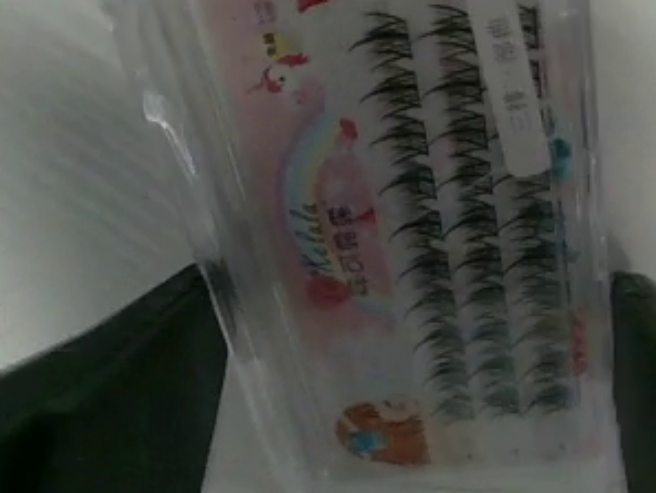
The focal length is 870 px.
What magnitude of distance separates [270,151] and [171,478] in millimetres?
48

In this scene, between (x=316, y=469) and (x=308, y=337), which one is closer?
(x=308, y=337)

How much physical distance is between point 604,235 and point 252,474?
0.086 meters

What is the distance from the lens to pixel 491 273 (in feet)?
0.464

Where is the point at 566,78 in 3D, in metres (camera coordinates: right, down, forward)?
(0.035, -0.025, 0.122)

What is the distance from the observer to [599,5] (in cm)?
11.7

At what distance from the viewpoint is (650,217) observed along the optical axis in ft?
0.442

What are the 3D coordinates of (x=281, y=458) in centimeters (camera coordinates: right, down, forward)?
(-0.8, 4.1, 17.4)

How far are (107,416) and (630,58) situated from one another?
0.084 metres

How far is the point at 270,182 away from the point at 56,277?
0.044 m

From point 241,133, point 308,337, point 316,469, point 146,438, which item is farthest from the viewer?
point 316,469

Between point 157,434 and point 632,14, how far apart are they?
0.086 m

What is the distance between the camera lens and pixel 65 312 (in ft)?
0.522

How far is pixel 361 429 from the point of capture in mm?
166

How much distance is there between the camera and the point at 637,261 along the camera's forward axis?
0.459 ft

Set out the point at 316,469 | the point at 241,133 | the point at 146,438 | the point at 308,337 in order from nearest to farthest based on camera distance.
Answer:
the point at 146,438, the point at 241,133, the point at 308,337, the point at 316,469

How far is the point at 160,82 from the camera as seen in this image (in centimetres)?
13.1

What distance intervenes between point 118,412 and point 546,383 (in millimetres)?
82

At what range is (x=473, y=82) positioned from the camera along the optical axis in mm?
123

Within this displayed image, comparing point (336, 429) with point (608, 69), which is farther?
point (336, 429)

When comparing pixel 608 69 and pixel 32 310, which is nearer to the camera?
pixel 608 69

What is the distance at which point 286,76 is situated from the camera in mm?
127

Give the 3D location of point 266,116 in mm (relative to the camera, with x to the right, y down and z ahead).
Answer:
(-9, -19, 130)
